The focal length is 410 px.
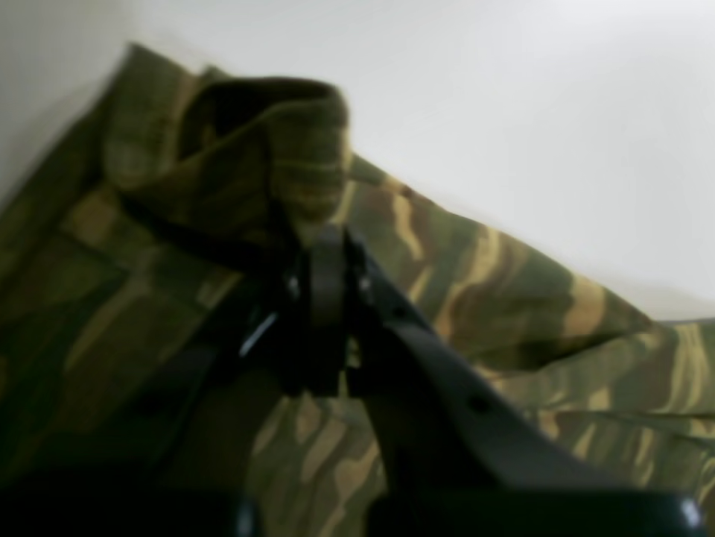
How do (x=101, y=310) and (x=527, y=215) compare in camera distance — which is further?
(x=527, y=215)

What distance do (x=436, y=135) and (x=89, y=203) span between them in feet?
0.505

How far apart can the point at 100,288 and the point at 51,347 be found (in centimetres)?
2.9

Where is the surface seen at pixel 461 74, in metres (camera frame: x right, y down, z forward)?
(0.050, -0.094, 0.203)

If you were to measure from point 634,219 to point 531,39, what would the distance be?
118mm

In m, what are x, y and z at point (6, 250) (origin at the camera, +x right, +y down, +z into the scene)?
(-0.130, -0.007, 0.137)

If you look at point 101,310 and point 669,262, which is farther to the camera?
point 669,262

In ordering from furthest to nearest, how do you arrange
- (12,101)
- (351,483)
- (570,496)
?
(351,483)
(12,101)
(570,496)

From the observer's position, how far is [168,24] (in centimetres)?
15.4

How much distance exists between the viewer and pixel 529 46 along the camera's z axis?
218 mm

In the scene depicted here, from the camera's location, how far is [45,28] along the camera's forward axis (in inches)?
5.46

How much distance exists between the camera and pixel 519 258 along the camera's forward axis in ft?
0.673

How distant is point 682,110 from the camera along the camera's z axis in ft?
0.855

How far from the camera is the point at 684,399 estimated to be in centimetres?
25.2

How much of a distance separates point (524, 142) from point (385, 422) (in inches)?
7.18

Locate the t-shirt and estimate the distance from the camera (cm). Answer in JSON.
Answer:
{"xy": [504, 283], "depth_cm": 19.9}

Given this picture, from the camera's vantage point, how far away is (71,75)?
14.2cm

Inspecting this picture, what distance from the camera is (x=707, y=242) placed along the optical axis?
27.3 centimetres
